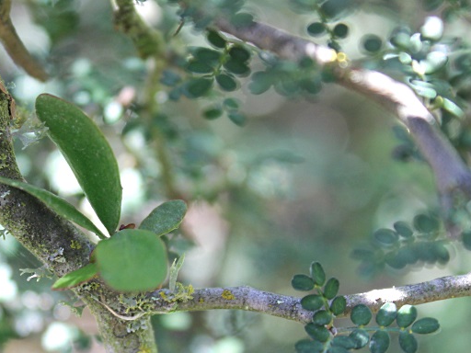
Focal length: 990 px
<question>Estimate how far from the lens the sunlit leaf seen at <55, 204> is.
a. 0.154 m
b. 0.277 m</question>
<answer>b. 0.277 m</answer>
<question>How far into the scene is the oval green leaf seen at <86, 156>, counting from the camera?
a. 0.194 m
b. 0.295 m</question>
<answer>b. 0.295 m</answer>
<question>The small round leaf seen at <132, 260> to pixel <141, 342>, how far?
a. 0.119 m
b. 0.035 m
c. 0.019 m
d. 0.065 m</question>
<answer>d. 0.065 m</answer>
